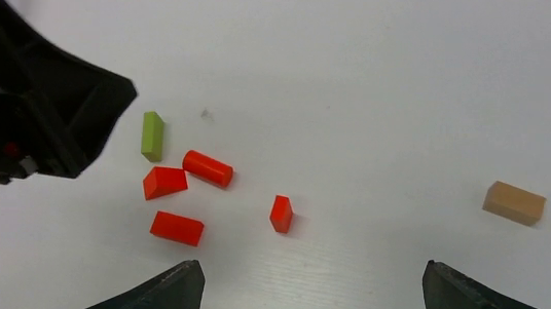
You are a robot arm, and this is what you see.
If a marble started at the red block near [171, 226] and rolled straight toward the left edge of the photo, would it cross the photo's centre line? No.
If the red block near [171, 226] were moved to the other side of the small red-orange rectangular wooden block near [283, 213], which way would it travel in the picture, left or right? Right.
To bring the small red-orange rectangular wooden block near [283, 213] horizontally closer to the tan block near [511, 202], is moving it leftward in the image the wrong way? Yes.
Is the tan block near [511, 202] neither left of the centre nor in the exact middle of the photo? Yes.
